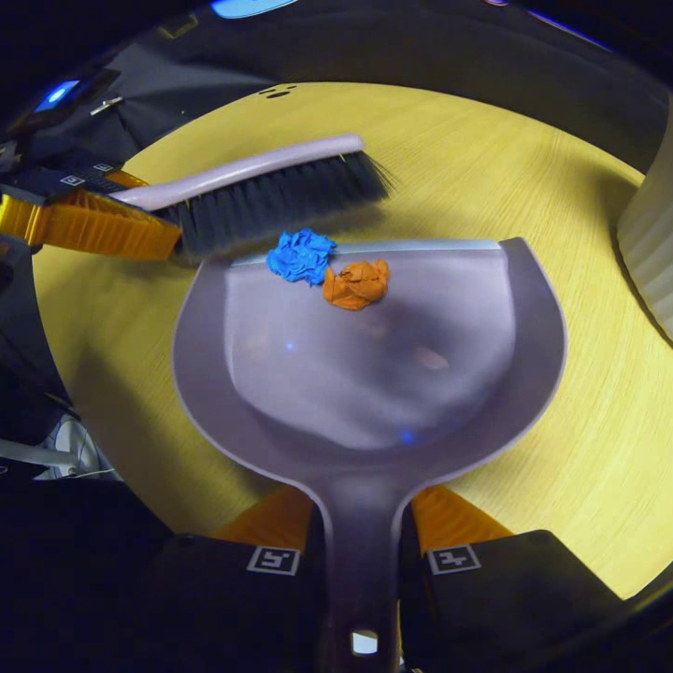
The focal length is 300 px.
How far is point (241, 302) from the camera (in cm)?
18.0
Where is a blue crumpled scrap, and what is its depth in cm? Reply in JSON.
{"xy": [302, 254], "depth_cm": 17.5}
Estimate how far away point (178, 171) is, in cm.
27.7
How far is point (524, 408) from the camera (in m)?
0.114
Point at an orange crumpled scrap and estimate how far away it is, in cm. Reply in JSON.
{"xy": [356, 283], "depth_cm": 17.0}
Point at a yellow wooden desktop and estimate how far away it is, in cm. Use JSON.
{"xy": [601, 449], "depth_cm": 13.2}
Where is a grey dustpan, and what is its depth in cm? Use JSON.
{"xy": [377, 374], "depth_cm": 16.1}
